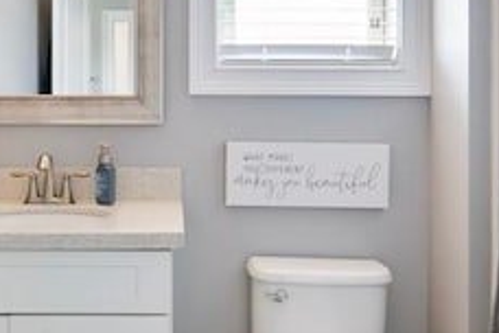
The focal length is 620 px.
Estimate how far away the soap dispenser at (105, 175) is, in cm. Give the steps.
Endpoints: (105, 144), (105, 206)
Actual span ≈ 18.4 cm
Span in pixels = 206 - 144 = 62 px
Distance = focal length · actual span / span in pixels = 620 · 18.4 / 62 = 184.0 cm
